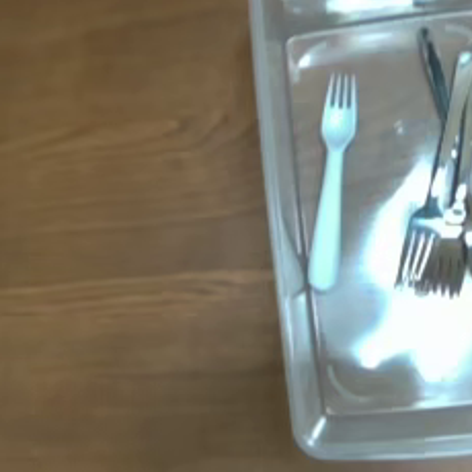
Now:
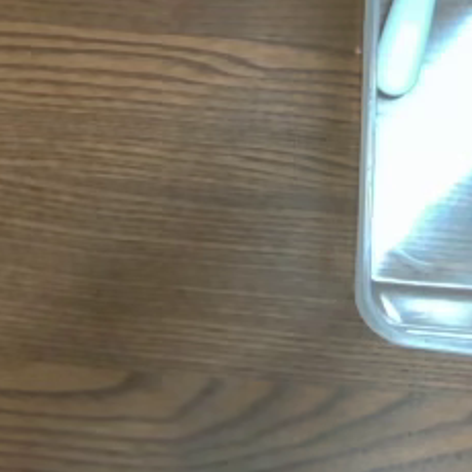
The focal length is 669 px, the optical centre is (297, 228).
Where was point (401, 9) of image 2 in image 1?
[319, 234]
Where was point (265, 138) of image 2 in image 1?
[248, 331]
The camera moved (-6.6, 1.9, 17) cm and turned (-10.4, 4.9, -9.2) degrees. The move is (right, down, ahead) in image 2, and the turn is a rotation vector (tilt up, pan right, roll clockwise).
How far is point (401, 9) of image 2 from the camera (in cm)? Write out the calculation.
In image 1: (319, 234)
Lens distortion: small
With the camera's turn undone = (319, 234) rotated by (10.4, -4.9, 9.2) degrees = (270, 111)
Shift in x = 270 - 401 = -131 px
Pixels from centre = 270 - 297 = -27 px
Depth = (focal length * move right - pixels from centre * move ahead) / shift = (669 * (-6.6) - (-27) * 17) / (-131) = (-4415.4 - (-459)) / (-131) = -3956.4 / (-131) = 30.2 cm
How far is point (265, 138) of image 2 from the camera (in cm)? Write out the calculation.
In image 1: (248, 331)
Lens distortion: small
With the camera's turn undone = (248, 331) rotated by (10.4, -4.9, 9.2) degrees = (185, 196)
Shift in x = 185 - 265 = -80 px
Pixels from centre = 185 - 297 = -112 px
Depth = (focal length * move right - pixels from centre * move ahead) / shift = (669 * (-6.6) - (-112) * 17) / (-80) = (-4415.4 - (-1904)) / (-80) = -2511.4 / (-80) = 31.4 cm
